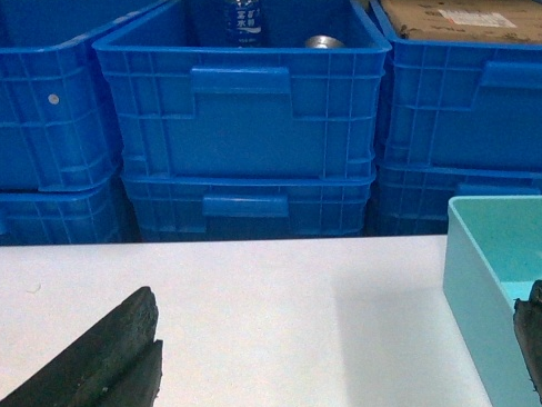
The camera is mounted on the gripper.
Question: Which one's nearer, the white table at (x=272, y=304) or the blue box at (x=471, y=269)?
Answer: the blue box

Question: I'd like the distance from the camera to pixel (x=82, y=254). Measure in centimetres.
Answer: roughly 52.0 cm

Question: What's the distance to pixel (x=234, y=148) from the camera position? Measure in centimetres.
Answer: roughly 52.4 cm

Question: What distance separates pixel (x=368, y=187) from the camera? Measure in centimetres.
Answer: roughly 54.0 cm

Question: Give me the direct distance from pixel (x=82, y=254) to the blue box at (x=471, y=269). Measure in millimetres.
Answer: roughly 407 mm

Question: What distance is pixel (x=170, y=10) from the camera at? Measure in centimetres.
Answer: roughly 71.2 cm

